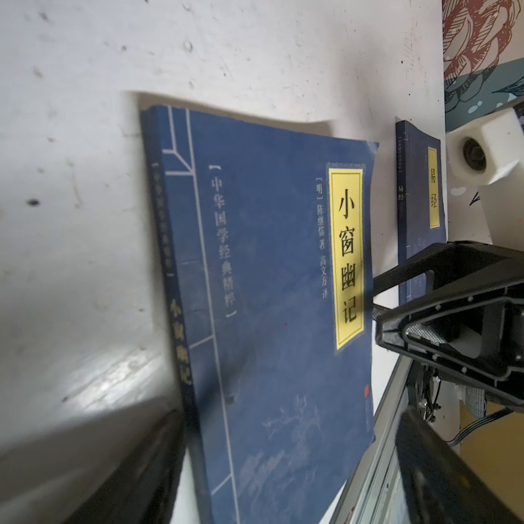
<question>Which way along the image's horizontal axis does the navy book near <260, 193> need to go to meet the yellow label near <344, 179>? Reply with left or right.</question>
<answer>right</answer>
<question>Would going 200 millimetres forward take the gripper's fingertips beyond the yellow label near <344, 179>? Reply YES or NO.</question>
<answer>YES</answer>
